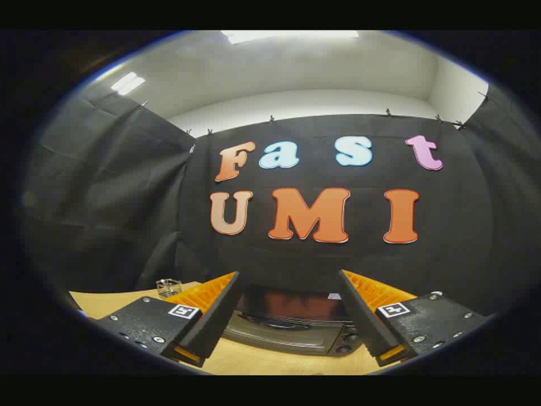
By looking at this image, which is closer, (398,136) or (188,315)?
(188,315)

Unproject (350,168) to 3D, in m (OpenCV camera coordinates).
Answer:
(0.358, -0.184, 0.755)

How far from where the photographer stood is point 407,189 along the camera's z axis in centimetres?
62.6

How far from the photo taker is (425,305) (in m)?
0.050

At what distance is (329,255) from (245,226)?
1.397 feet

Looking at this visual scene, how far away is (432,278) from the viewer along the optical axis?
1.566 feet

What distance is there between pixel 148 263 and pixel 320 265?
103.5cm

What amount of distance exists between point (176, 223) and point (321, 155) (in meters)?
1.004

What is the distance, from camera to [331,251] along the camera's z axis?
2.283 ft

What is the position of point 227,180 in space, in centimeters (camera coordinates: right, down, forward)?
(-24.7, -14.5, 101.0)

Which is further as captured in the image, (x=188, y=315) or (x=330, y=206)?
(x=330, y=206)

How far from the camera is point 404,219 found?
0.604m

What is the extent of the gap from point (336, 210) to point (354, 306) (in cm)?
68.4

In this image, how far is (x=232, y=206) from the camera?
0.949 m

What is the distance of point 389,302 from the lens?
7.1 cm

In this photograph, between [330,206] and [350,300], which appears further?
[330,206]

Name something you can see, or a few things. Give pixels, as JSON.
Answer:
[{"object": "wooden table", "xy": [111, 301]}]

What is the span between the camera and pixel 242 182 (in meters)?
0.959
